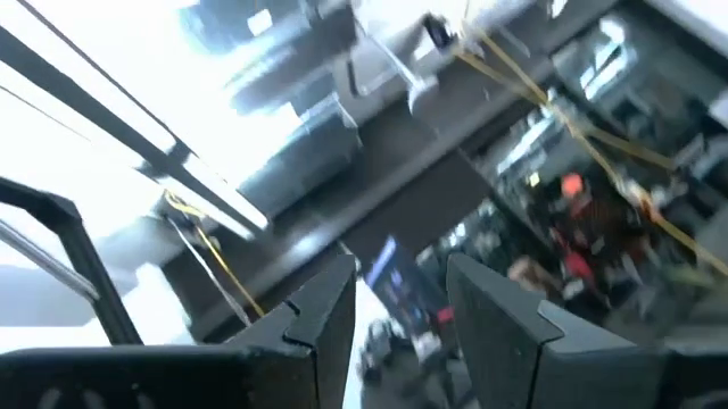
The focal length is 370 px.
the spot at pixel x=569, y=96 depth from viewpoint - 358 cm.
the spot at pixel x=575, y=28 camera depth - 362 cm.
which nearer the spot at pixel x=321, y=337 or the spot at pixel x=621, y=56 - The spot at pixel x=321, y=337.
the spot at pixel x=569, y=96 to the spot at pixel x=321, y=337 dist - 417 cm.
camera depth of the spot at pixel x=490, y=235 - 350 cm.
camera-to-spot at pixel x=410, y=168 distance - 364 cm.
